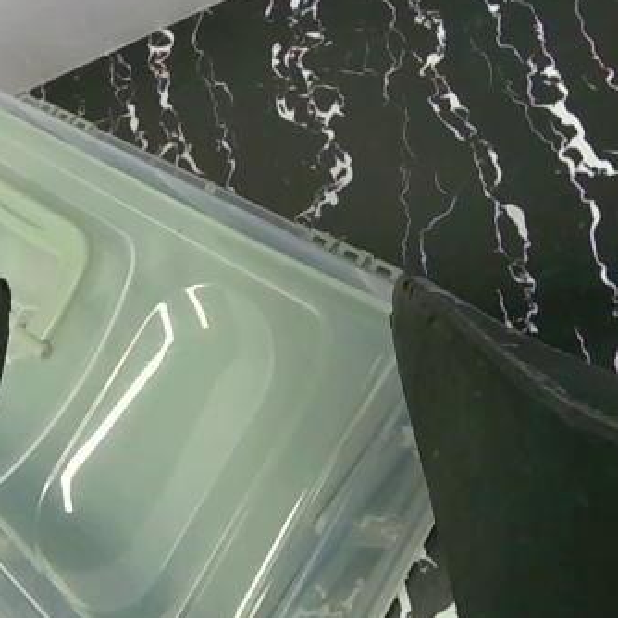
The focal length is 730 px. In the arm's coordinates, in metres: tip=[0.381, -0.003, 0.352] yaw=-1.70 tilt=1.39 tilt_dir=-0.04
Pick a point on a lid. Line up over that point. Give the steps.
Lid: at (200, 472)
Where the gripper would land: (377, 424)
Error right in the image ≈ -0.069 m
Error up in the image ≈ -0.012 m
Image right, in the arm's axes = (cos(yaw), sin(yaw)) = (cos(-1.70), sin(-1.70)) = (-0.129, -0.992)
Image up, in the arm's axes = (-sin(yaw), cos(yaw)) = (0.992, -0.129)
Move = error right · image right + error up · image up = -0.069 · (-0.129, -0.992) + (-0.012) · (0.992, -0.129) = (-0.003, 0.070) m
Goal = tip + move = (0.381, -0.003) + (-0.003, 0.070) = (0.378, 0.067) m
Length of the move = √((-0.003)² + 0.070²) = 0.070 m
Lined up to begin with (within 0.02 m)? 0.070 ≥ 0.02, so no
